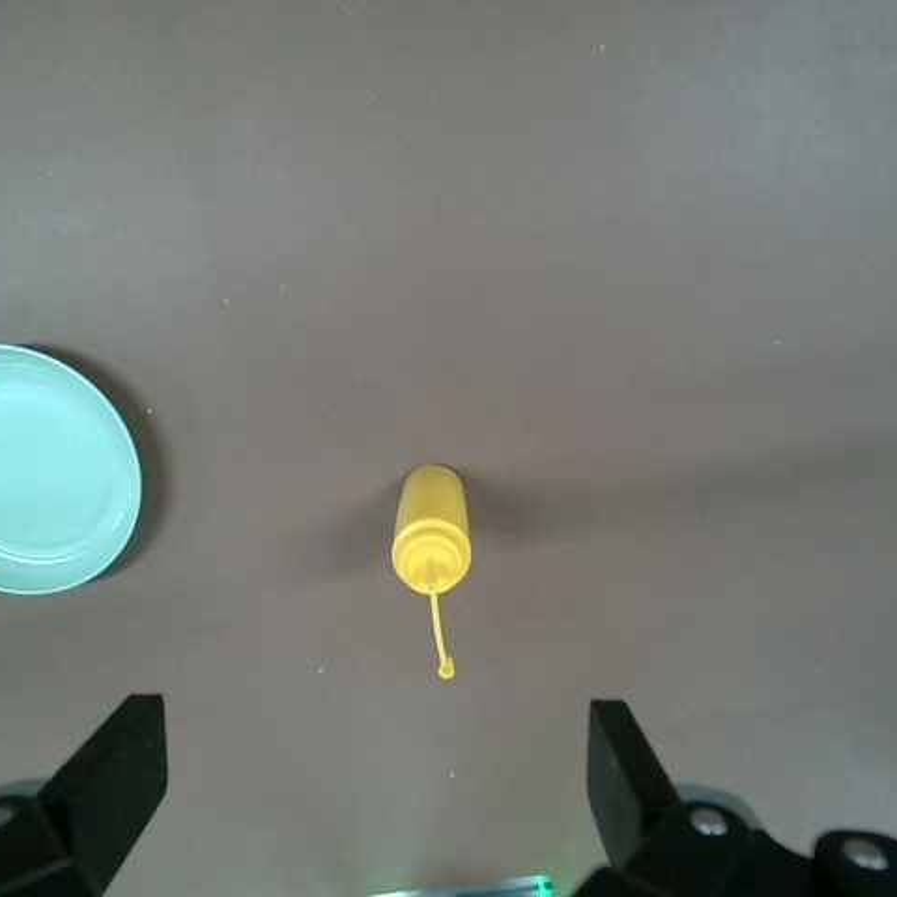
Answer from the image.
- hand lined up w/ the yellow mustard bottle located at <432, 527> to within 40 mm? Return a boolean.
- true
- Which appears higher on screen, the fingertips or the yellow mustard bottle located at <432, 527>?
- the yellow mustard bottle located at <432, 527>
